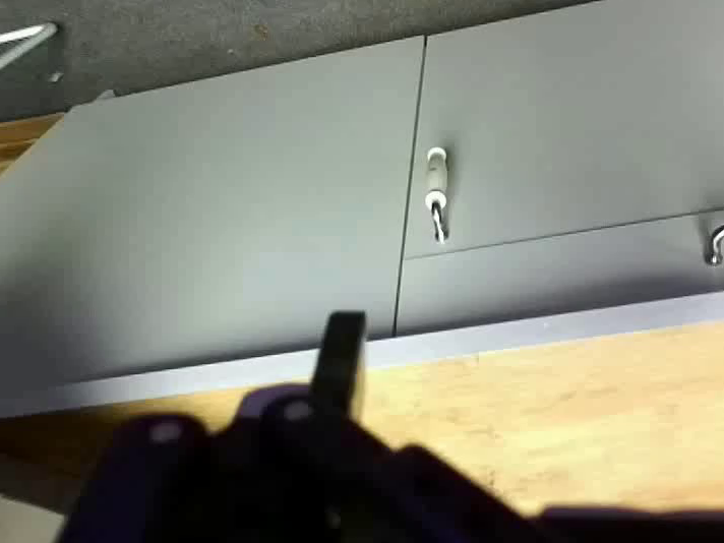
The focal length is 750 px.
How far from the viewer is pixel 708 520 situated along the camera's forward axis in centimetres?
9.1

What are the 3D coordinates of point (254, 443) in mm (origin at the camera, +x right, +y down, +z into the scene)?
(-16, 26, 113)

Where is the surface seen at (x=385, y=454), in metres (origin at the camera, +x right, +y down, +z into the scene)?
(0.003, 0.024, 0.098)

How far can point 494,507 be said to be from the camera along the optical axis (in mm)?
86

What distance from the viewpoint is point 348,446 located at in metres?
0.10

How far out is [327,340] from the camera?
0.14 m

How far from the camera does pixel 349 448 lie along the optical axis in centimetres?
10.3

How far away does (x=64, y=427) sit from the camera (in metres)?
0.66

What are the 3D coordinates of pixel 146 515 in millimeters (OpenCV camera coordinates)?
(-26, 29, 92)

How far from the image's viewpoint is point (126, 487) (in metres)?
0.10

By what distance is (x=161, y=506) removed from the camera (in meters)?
0.09

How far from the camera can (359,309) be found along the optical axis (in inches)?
26.10
